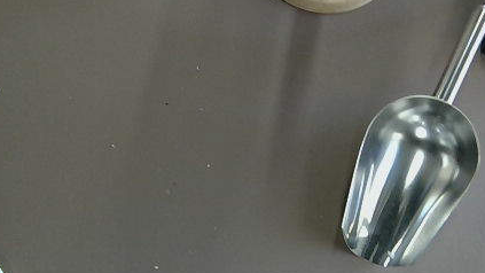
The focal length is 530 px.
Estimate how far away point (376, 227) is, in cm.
45.1
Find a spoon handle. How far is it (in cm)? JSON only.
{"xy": [478, 23], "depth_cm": 45.7}
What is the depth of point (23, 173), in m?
0.459
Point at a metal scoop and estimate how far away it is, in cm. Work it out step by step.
Position in the image: (420, 156)
Opposite edges: (380, 110), (479, 159)
Span in the image = sqrt((479 - 380)^2 + (159 - 110)^2) = 110 px
Physical span: about 9.2 cm
Distance = focal length * physical span / span in the image = 530 * 9.2 / 110 = 44.3 cm
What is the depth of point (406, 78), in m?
0.505
